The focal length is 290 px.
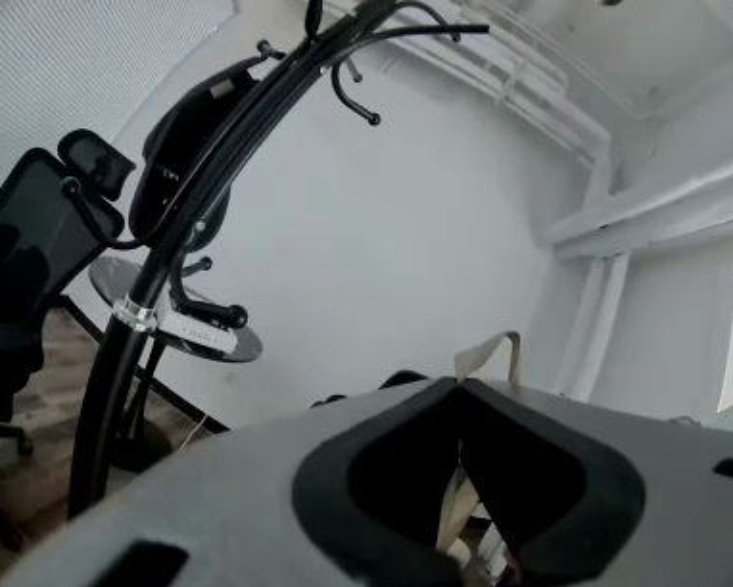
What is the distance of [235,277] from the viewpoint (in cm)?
176.1

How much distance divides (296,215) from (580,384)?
1870 mm

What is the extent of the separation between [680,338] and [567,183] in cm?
141.9

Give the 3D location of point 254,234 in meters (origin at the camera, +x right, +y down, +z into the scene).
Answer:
(-0.688, -0.333, 1.771)

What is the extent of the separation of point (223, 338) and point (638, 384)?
1.767 m

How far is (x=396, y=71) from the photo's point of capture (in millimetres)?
1829

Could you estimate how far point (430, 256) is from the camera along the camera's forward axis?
5.655 feet

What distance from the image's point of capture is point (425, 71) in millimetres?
1819

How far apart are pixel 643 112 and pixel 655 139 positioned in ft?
1.166

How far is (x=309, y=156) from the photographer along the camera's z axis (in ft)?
5.891

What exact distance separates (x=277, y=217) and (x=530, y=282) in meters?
1.666

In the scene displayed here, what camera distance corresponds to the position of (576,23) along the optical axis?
1.025 m

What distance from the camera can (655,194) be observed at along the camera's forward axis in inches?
29.91

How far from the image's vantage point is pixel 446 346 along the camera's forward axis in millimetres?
1696

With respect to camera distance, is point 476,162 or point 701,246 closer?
point 701,246

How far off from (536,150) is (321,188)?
5.263 ft

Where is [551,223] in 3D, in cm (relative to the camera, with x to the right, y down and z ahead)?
(128.8, -46.9, 171.0)

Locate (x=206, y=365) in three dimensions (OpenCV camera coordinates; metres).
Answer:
(-0.959, 0.441, 1.752)

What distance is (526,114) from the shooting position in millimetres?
1497

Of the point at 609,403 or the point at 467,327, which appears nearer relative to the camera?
the point at 609,403

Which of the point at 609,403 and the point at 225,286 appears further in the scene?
the point at 225,286
